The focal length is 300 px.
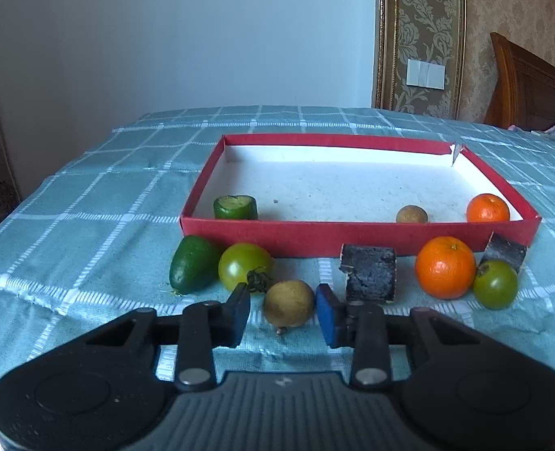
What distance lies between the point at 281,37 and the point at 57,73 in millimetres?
683

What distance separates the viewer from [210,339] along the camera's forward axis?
76mm

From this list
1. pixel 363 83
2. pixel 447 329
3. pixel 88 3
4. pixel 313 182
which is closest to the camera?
pixel 447 329

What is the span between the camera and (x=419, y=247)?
0.204 m

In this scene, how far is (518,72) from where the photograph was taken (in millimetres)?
847

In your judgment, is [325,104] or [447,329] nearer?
[447,329]

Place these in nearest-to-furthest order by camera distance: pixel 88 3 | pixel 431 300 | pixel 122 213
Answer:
pixel 431 300
pixel 122 213
pixel 88 3

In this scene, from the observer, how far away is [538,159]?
1.477 ft

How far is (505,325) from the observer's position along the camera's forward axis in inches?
5.91

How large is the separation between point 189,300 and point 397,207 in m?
0.204

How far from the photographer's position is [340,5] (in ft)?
2.330

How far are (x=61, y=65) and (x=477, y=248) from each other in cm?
102.5

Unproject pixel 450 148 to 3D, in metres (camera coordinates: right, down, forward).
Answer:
(0.235, -0.104, 0.351)

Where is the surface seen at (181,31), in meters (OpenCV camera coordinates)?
(-0.269, -0.535, 0.681)

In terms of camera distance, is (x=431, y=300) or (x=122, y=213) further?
(x=122, y=213)

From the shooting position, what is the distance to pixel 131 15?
0.615 meters

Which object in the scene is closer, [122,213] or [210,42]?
[122,213]

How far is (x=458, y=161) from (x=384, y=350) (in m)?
0.375

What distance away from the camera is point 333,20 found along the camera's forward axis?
0.736 metres

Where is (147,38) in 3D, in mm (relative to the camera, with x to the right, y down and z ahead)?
(-366, -517, 666)

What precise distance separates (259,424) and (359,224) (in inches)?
6.27

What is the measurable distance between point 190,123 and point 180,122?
0.024 metres

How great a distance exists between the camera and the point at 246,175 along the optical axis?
32.5cm
